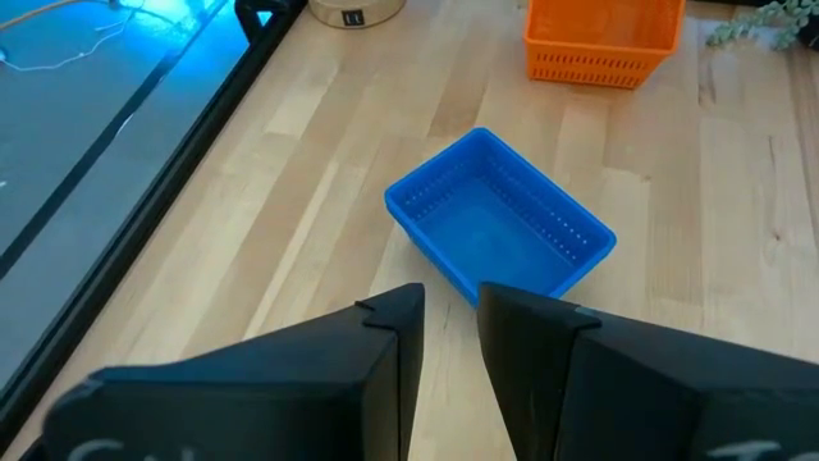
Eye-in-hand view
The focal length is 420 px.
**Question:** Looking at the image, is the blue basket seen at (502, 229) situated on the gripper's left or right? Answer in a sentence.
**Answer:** Relative to the end effector, the blue basket seen at (502, 229) falls on the right.

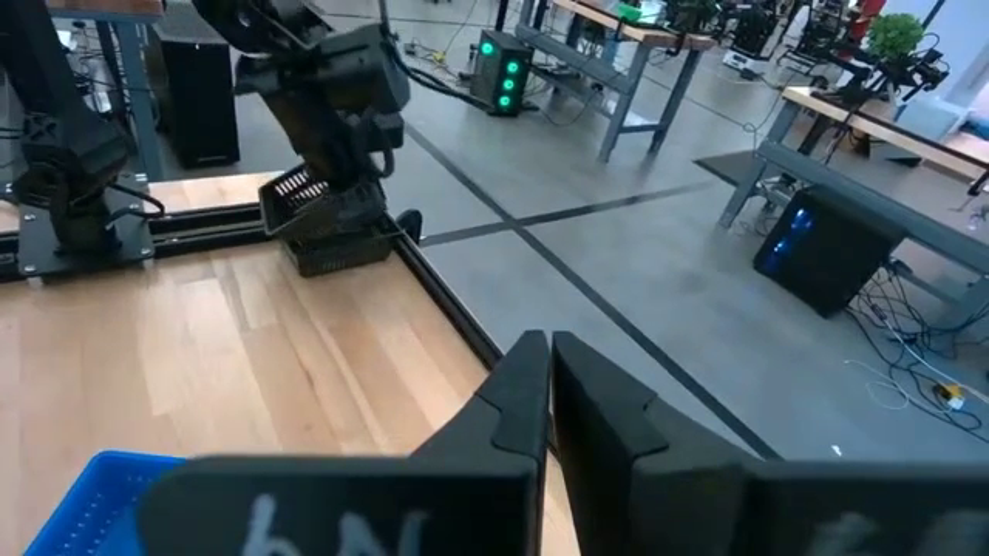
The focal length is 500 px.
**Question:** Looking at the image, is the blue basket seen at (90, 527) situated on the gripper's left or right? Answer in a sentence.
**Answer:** Relative to the end effector, the blue basket seen at (90, 527) falls on the left.

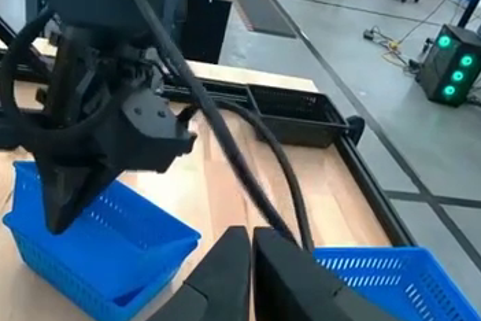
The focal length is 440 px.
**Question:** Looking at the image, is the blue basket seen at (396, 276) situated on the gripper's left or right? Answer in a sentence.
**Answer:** Relative to the end effector, the blue basket seen at (396, 276) falls on the right.

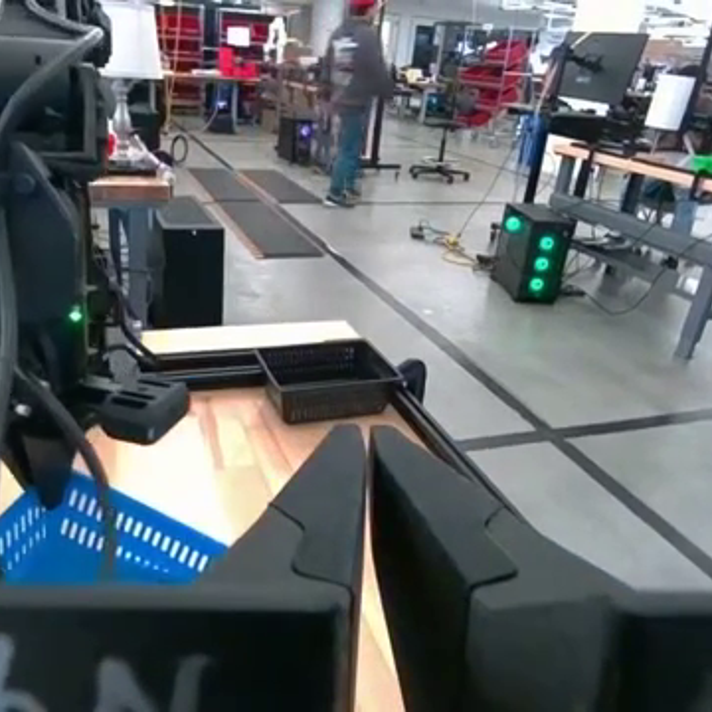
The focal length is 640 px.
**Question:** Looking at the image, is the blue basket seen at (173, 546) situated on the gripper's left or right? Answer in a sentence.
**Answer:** Relative to the end effector, the blue basket seen at (173, 546) falls on the left.

